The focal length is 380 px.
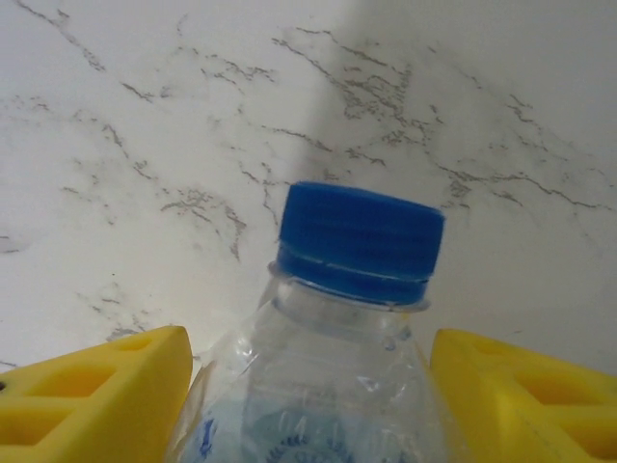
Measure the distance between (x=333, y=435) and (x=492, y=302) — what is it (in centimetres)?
6.5

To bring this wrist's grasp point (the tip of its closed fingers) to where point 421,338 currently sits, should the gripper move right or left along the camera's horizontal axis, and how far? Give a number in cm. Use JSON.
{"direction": "right", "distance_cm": 3.2}

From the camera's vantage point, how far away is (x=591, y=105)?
4.02 inches

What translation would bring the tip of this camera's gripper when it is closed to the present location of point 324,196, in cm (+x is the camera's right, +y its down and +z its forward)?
(0.3, -3.8, 0.2)

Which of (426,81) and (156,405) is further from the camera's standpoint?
(426,81)

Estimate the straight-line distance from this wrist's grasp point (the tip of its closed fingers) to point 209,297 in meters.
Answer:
0.033

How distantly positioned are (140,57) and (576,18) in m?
0.117

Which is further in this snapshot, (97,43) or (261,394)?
(97,43)

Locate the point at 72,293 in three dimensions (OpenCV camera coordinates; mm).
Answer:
(-68, 18, 108)

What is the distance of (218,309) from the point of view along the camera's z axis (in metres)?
0.108

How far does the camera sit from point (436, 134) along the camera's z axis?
0.103 meters

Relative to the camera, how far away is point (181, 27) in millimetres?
101

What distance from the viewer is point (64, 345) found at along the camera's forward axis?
0.359ft

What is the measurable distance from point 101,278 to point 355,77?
9.1 centimetres

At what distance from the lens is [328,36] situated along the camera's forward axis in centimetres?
10.1

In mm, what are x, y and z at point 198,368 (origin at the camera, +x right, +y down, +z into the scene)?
(-32, 40, 109)

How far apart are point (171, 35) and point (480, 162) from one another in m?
0.091

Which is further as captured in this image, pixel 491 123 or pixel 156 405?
pixel 491 123

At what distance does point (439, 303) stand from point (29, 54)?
13.2 centimetres

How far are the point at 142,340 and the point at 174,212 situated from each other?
0.121 ft

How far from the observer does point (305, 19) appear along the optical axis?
0.329 feet

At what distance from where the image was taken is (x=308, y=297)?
9.6 cm

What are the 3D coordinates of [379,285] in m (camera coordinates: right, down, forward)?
(0.018, 0.014, 0.097)

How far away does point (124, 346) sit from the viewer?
3.13 inches
